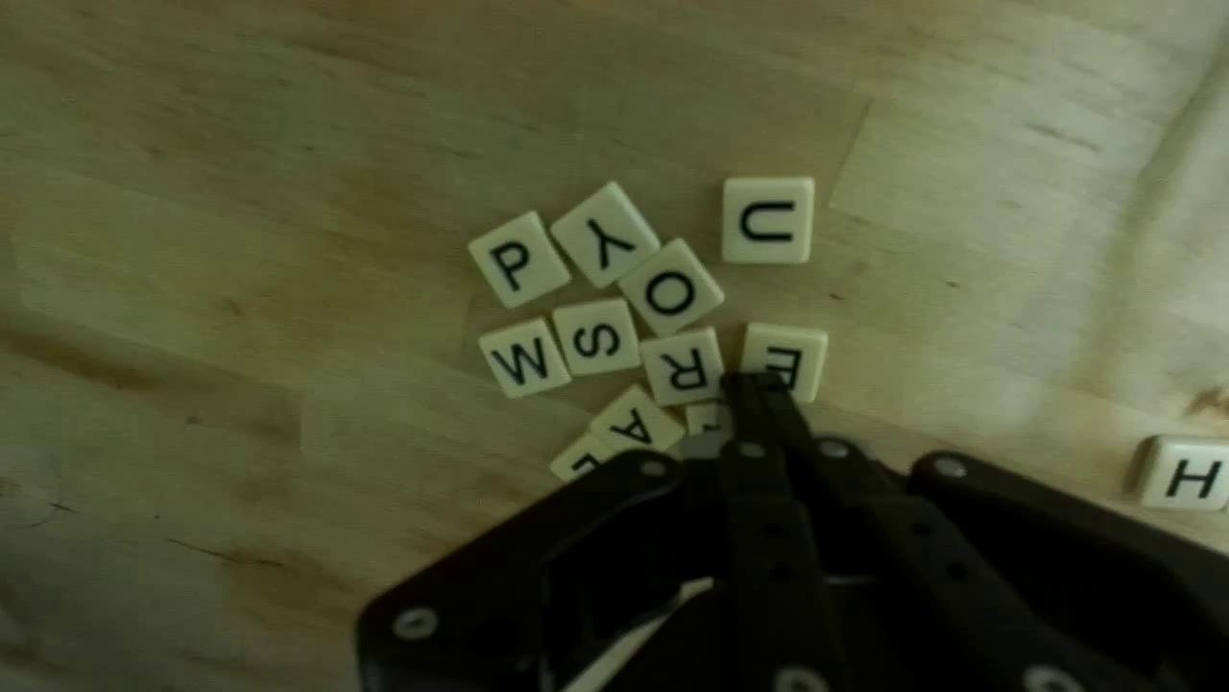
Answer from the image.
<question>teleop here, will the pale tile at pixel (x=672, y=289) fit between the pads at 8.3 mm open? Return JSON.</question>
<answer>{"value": false}</answer>
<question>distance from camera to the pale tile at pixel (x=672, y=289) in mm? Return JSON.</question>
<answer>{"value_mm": 163}</answer>
